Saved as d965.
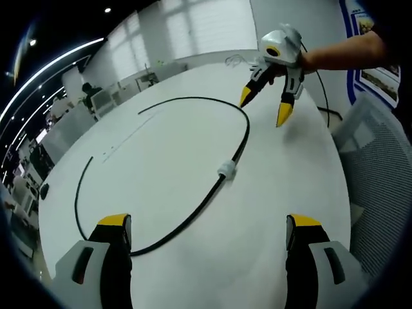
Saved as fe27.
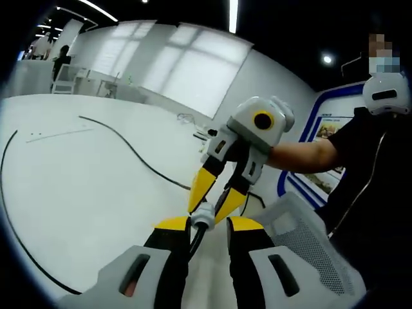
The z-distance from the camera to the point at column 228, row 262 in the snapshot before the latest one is 12 cm.
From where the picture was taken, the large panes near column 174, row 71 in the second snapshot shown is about 224 cm away.
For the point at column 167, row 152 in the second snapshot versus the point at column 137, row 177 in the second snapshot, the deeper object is the point at column 167, row 152 in the second snapshot.
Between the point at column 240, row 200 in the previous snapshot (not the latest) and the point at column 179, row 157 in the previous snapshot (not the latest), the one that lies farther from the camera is the point at column 179, row 157 in the previous snapshot (not the latest).
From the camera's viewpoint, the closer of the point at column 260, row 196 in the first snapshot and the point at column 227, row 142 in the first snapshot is the point at column 260, row 196 in the first snapshot.
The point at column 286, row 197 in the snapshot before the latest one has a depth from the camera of 17 cm.
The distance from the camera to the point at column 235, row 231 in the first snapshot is 15 cm.
